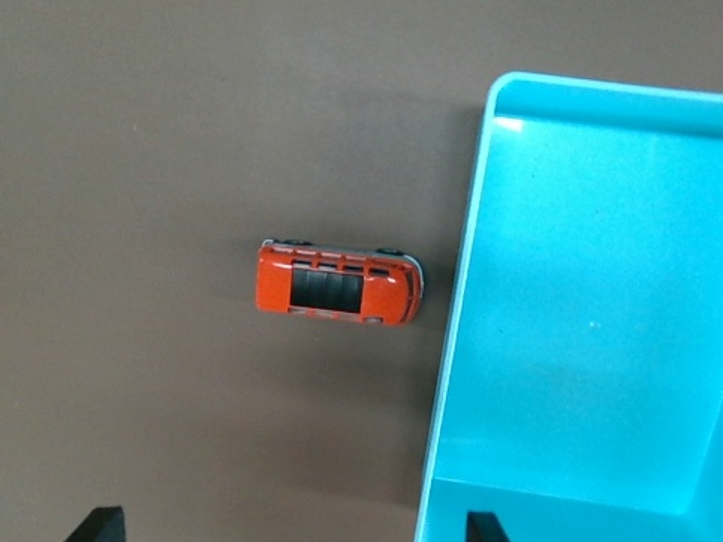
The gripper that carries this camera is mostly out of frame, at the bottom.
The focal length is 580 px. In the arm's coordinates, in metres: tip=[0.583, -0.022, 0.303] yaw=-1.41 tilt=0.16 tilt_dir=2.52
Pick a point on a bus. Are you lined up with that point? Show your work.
Bus: pixel (339, 285)
Spot straight below the gripper: (359, 319)
Error right in the picture ≈ -0.013 m
Error up in the picture ≈ 0.024 m
Picture right, in the arm's axes = (cos(yaw), sin(yaw)) = (cos(-1.41), sin(-1.41)) = (0.160, -0.987)
Picture up, in the arm's axes = (-sin(yaw), cos(yaw)) = (0.987, 0.160)
Move = error right × picture right + error up × picture up = -0.013 × (0.160, -0.987) + 0.024 × (0.987, 0.160) = (0.022, 0.017) m
Target = tip + move = (0.583, -0.022) + (0.022, 0.017) = (0.605, -0.005) m
Distance to move = √(0.022² + 0.017²) = 0.028 m
Lined up (within 0.02 m)? 0.028 ≥ 0.02, so no
